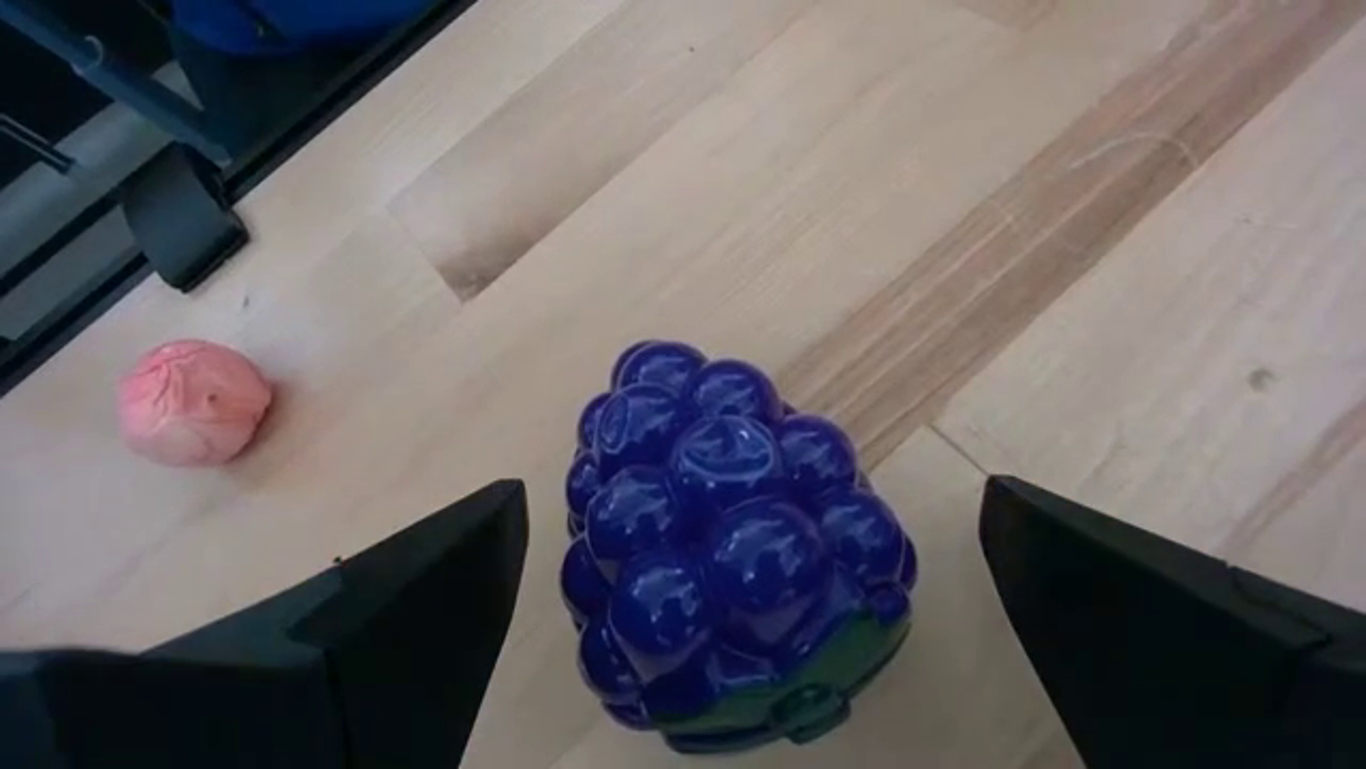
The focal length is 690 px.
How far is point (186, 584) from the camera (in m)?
0.151
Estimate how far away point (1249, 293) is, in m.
0.116
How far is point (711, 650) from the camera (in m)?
0.079
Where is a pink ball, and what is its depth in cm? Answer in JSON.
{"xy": [193, 391], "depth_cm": 15.0}
